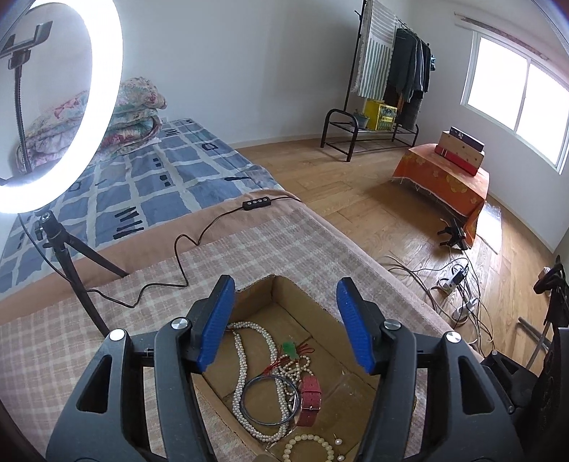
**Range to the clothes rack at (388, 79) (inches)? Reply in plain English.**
In this image, the depth of the clothes rack at (388, 79) is roughly 62.0 inches.

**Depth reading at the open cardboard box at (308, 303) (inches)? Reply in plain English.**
In this image, the depth of the open cardboard box at (308, 303) is roughly 11.1 inches.

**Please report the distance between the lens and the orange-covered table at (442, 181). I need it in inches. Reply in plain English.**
From the lens, the orange-covered table at (442, 181) is about 47.3 inches away.

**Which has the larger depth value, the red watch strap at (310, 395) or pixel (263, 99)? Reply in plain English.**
Of the red watch strap at (310, 395) and pixel (263, 99), the one farther from the camera is pixel (263, 99).

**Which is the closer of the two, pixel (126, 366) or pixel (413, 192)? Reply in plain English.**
Of pixel (126, 366) and pixel (413, 192), the camera is closer to pixel (126, 366).

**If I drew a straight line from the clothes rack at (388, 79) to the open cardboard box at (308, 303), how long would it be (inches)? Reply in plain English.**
The direct distance between the clothes rack at (388, 79) and the open cardboard box at (308, 303) works out to 86.9 inches.

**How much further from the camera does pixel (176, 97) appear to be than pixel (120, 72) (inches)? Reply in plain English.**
Measured from the camera, pixel (176, 97) sits behind pixel (120, 72) by 38.9 inches.

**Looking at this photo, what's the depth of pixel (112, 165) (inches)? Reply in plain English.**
Pixel (112, 165) has a depth from the camera of 25.9 inches.

